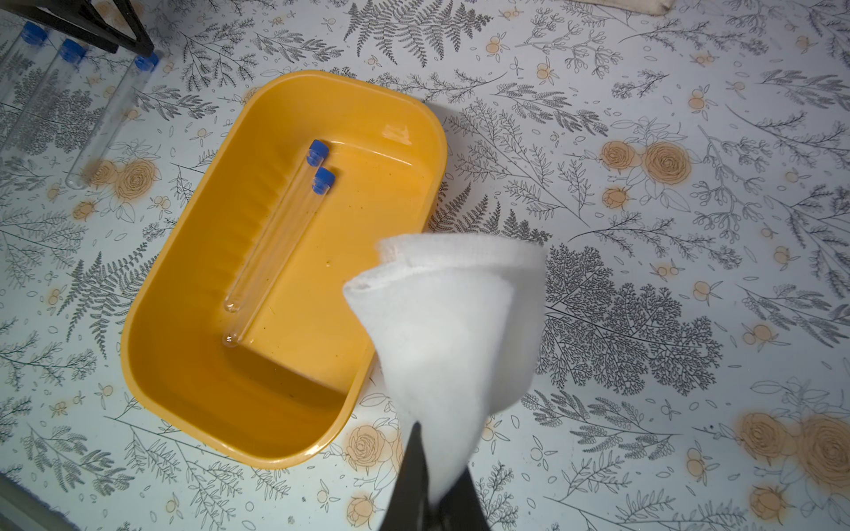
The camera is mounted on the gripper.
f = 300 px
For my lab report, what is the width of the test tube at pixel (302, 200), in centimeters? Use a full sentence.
Edge to edge, the test tube at pixel (302, 200) spans 3.0 centimeters.
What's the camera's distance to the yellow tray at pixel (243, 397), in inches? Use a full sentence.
From the lens, the yellow tray at pixel (243, 397) is about 8.7 inches away.
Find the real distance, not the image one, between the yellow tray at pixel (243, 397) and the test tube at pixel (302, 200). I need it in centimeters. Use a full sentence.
The actual distance between the yellow tray at pixel (243, 397) and the test tube at pixel (302, 200) is close to 15.9 centimeters.
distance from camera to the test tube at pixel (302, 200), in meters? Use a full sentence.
In camera coordinates, the test tube at pixel (302, 200) has a depth of 0.275 meters.
